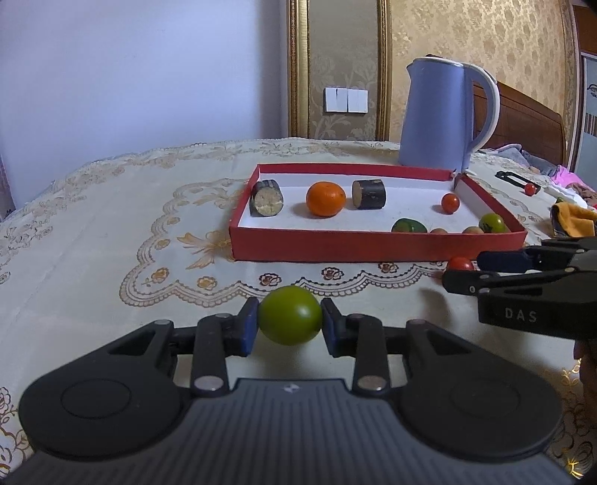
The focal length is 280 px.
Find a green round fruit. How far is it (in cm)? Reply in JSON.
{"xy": [290, 315], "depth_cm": 12.7}
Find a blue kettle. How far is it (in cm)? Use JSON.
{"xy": [444, 112], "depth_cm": 41.4}
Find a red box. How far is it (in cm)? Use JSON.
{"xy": [336, 246], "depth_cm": 23.3}
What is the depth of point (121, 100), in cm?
75.9
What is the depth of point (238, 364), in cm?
15.4
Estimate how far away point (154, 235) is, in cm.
28.5
